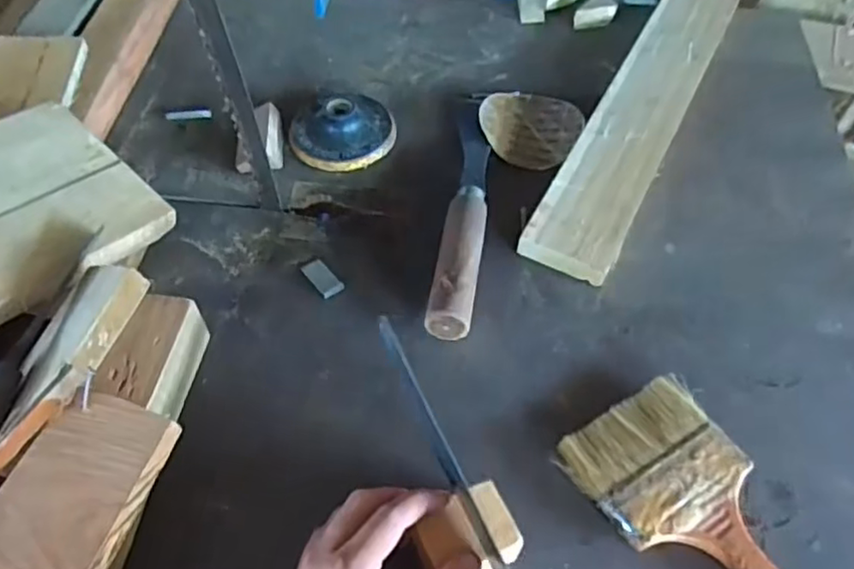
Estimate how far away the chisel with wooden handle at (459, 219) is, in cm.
50.8
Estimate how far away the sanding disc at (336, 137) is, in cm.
56.4
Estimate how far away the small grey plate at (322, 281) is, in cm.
48.8
